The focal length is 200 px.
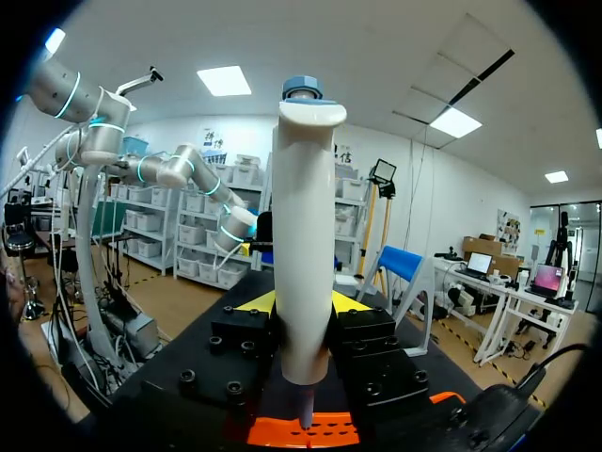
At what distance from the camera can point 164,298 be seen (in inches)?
64.93

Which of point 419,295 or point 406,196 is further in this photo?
point 406,196

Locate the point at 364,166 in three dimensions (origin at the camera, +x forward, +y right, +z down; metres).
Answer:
(2.748, 0.870, -0.796)

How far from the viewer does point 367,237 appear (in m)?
2.112

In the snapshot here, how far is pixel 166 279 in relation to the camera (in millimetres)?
2139

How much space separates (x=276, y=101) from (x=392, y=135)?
1864mm

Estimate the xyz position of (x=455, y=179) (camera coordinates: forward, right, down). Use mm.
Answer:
(2716, 2664, -727)

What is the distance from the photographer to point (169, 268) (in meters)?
2.515

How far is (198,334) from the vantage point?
37.3cm

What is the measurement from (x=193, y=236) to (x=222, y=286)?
2.391ft

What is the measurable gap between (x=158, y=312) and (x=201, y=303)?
1.771 feet

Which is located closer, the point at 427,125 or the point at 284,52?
the point at 284,52

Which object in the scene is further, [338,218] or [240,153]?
[240,153]

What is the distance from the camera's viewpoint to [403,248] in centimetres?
269.6

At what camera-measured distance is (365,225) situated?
7.118 feet

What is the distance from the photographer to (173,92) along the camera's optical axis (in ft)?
6.597

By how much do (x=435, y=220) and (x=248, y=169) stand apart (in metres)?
2.880
